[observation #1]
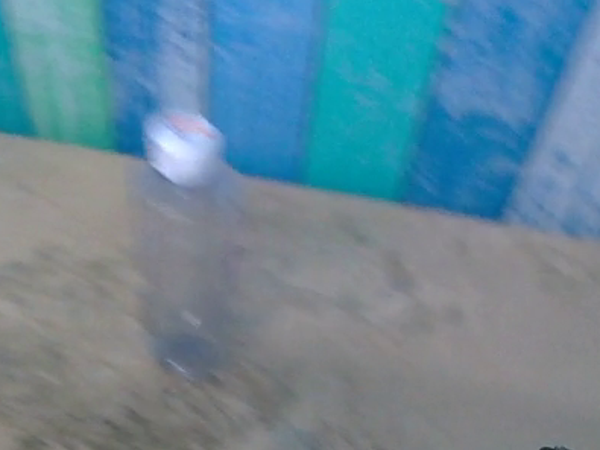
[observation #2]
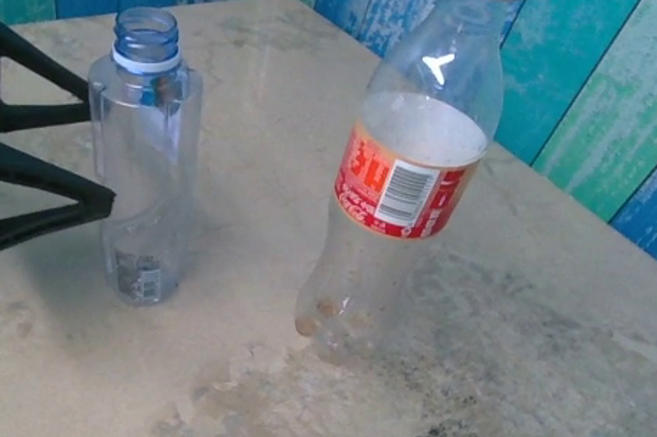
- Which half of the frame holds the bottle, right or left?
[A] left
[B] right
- A
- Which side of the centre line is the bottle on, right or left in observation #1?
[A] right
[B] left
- B
